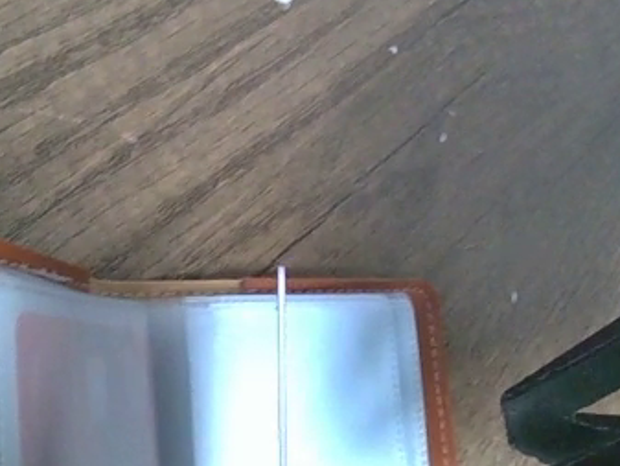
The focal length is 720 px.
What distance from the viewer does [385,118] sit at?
193mm

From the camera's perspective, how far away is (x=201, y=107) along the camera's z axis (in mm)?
163

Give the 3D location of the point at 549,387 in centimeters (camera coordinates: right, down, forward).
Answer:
(5.0, 3.3, 15.2)

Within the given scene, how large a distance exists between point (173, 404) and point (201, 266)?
1.27 inches

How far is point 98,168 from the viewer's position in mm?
147

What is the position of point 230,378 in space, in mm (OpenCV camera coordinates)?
(-16, 30, 145)

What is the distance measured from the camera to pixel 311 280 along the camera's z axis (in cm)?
16.7

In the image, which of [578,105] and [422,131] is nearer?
[422,131]

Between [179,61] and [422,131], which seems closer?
[179,61]

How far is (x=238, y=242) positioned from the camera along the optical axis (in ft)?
0.531

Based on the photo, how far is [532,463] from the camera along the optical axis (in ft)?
0.657

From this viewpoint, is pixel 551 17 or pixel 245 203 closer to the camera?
pixel 245 203

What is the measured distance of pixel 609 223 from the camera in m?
0.239

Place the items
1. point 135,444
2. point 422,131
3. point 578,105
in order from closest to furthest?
point 135,444 → point 422,131 → point 578,105

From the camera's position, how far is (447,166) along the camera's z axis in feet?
0.666

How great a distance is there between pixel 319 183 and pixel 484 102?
6.7 cm

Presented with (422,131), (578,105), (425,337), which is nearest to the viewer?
(425,337)

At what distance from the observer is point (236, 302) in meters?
0.149

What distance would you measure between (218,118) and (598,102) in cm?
14.4

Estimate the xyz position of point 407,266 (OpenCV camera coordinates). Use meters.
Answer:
(0.025, 0.009, 0.188)

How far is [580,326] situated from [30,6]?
17.5 centimetres

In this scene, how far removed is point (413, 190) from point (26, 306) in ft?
0.411

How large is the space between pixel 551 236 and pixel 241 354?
0.117 m
